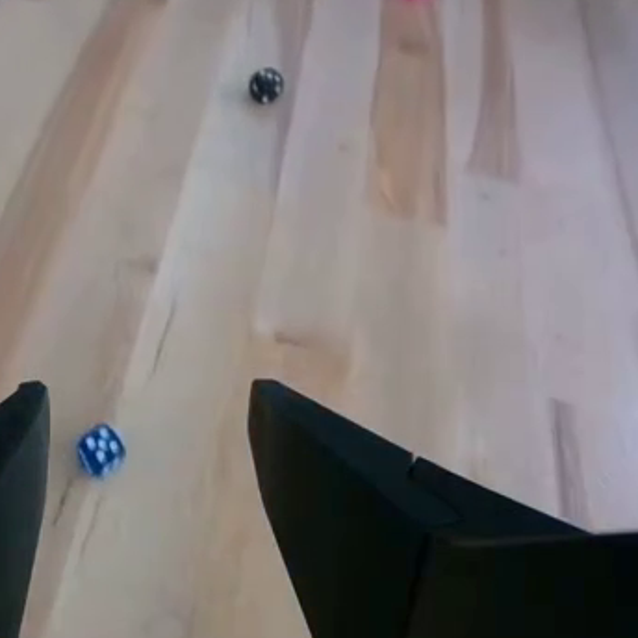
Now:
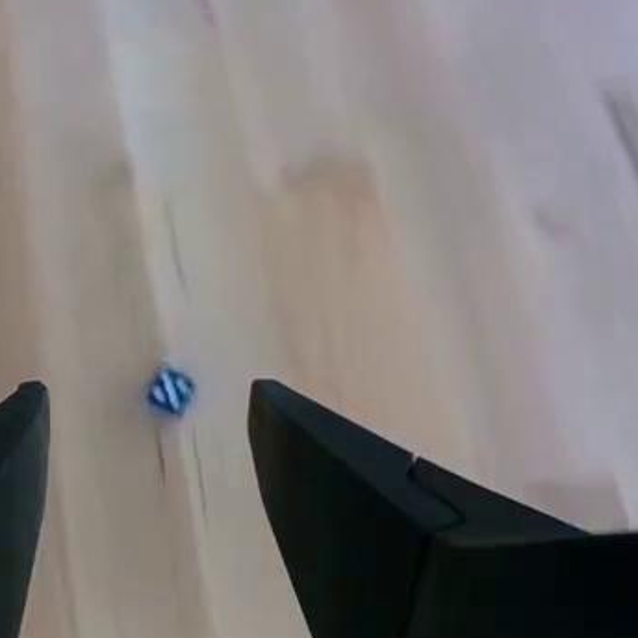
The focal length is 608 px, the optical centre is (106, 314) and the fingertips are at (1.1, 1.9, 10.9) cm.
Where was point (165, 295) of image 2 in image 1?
[136, 371]
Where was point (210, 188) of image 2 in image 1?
[214, 310]
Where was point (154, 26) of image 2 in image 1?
[230, 174]
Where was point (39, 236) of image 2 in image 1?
[57, 276]
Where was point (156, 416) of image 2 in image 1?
[77, 465]
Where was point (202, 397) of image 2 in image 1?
[124, 467]
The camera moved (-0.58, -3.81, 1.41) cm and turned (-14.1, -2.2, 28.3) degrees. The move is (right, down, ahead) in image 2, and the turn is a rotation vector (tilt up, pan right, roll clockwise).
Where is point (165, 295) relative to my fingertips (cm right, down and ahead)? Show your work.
Same point in image 1: (136, 371)
Lens distortion: small
With the camera's turn undone = (136, 371) rotated by (14.1, 2.2, -28.3) degrees = (146, 199)
Parallax in y = 199 - 295 = -96 px
Pixels from centre = 199 - 314 = -115 px
Depth = (focal length · move down - pixels from centre · move ahead) / parallax = (608 · (-3.81) - (-115) · 1.41) / (-96) = (-2316.48 - (-162.15)) / (-96) = -2154.33 / (-96) = 22.4 cm
Right of the camera = (x - centre x) · depth / focal length = (165 - 106) · 22.4 / 608 = 2.2 cm
Down from the camera = (y - centre y) · depth / focal length = (295 - 314) · 22.4 / 608 = -0.7 cm
Offset = (right, down, depth) - fingertips = (2.2, -0.7, 22.4) - (1.1, 1.9, 10.9) = (1.1, -2.6, 11.5) cm
Between the fingers? no
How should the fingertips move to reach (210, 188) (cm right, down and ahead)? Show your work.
Same point in image 1: (214, 310)
Lens distortion: small
With the camera's turn undone = (214, 310) rotated by (14.1, 2.2, -28.3) degrees = (189, 102)
Parallax in y = 102 - 188 = -86 px
Pixels from centre = 102 - 314 = -212 px
Depth = (focal length · move down - pixels from centre · move ahead) / parallax = (608 · (-3.81) - (-212) · 1.41) / (-86) = (-2316.48 - (-298.92)) / (-86) = -2017.56 / (-86) = 23.5 cm
Right of the camera = (x - centre x) · depth / focal length = (210 - 106) · 23.5 / 608 = 4.0 cm
Down from the camera = (y - centre y) · depth / focal length = (188 - 314) · 23.5 / 608 = -4.9 cm
Offset = (right, down, depth) - fingertips = (4.0, -4.9, 23.5) - (1.1, 1.9, 10.9) = (2.9, -6.8, 12.6) cm
Between the fingers? no
